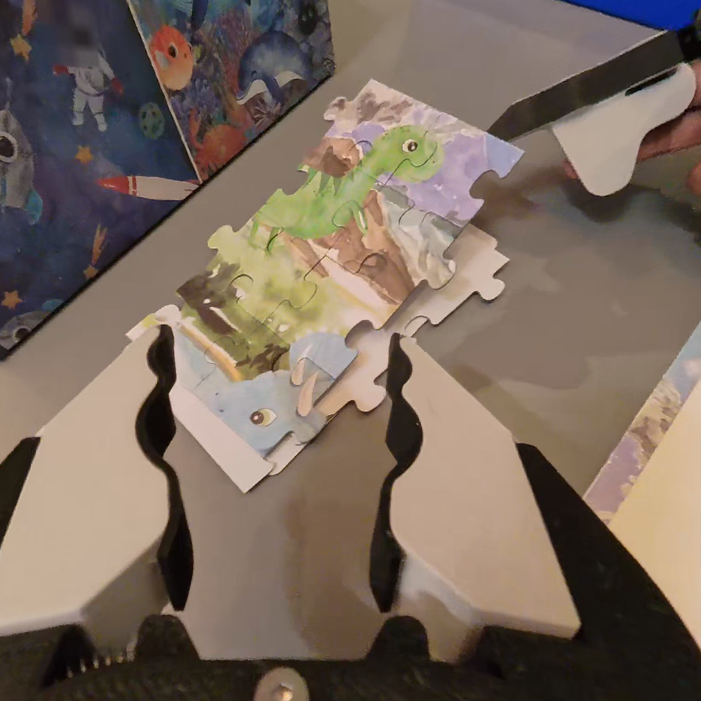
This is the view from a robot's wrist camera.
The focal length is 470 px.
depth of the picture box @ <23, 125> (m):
0.181
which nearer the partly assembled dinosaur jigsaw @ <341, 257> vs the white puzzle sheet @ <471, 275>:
partly assembled dinosaur jigsaw
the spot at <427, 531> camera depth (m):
0.074
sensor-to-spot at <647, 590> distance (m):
0.070
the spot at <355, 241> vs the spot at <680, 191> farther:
spot at <680, 191>
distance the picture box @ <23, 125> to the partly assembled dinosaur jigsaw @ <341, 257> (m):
0.146
